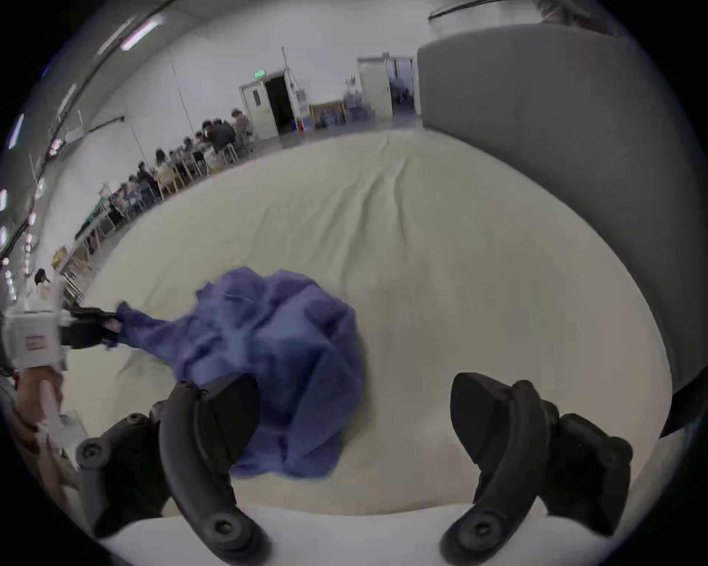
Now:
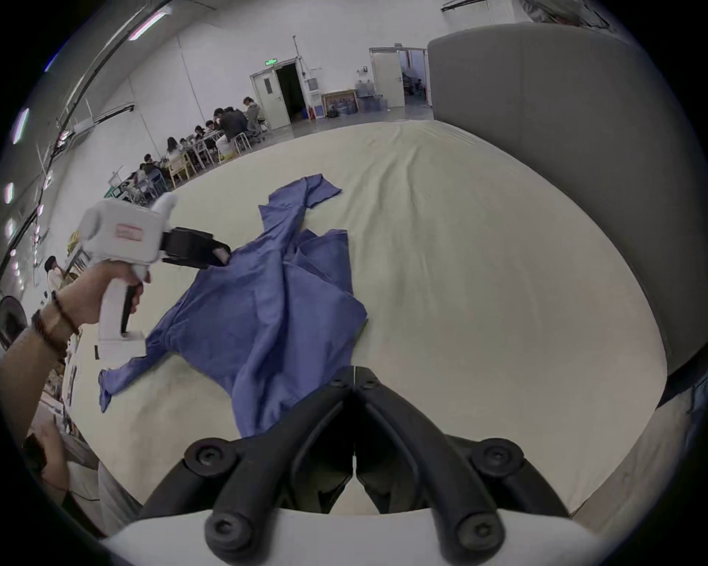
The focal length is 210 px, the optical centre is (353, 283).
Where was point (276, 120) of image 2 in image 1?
[264, 132]
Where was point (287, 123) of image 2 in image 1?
[276, 134]
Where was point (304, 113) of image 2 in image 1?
[292, 124]
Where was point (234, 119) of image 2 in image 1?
[222, 132]
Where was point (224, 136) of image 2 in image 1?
[211, 149]
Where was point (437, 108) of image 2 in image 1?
[426, 117]
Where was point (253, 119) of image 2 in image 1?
[241, 131]
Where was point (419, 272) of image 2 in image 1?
[408, 329]
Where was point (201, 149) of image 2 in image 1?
[190, 162]
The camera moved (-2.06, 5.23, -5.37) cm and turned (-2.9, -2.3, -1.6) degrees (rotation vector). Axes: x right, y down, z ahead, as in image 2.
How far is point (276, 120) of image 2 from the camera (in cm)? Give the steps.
In image 1: (264, 132)
Lens distortion: too large to triangulate
Estimated depth ≈ 502.8 cm
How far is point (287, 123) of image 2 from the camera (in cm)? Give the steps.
In image 1: (276, 134)
Lens distortion: too large to triangulate
Estimated depth ≈ 520.0 cm
